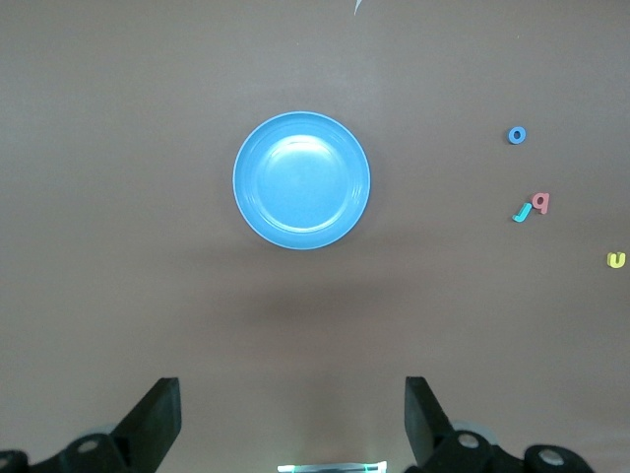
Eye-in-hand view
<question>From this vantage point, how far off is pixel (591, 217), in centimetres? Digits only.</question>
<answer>59.4</answer>
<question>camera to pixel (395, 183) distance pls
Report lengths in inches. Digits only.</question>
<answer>22.7</answer>
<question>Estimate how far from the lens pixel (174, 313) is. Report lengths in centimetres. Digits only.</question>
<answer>61.4</answer>
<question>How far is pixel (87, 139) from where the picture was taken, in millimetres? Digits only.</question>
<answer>553</answer>
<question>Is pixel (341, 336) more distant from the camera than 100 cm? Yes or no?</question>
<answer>No</answer>
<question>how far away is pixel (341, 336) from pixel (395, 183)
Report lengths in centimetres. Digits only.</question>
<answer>26.1</answer>
